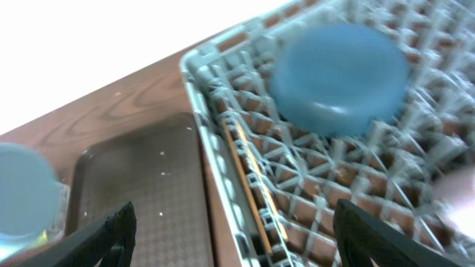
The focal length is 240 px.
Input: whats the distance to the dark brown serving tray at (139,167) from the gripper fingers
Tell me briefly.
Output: About 44.2 cm from the dark brown serving tray at (139,167).
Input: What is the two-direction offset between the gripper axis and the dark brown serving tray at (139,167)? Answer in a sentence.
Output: The sideways and vertical offset from the gripper's axis to the dark brown serving tray at (139,167) is 19.8 cm left and 19.9 cm down.
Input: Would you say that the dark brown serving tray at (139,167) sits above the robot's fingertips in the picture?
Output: Yes.
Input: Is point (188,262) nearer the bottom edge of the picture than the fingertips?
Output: Yes.
